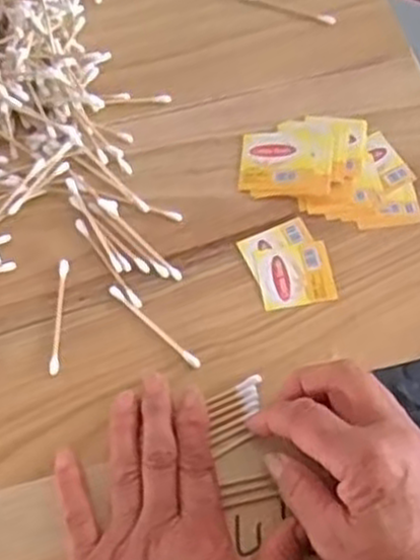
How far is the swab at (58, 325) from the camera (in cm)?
46.3
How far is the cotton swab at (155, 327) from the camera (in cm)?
45.8
